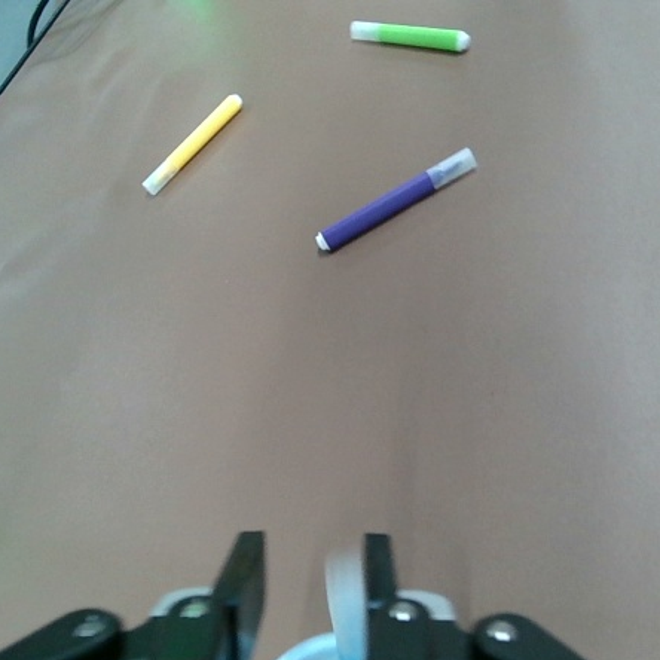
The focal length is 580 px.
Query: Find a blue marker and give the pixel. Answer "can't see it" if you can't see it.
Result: (347, 599)
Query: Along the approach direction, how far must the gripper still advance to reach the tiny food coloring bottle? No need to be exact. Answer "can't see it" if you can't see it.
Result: can't see it
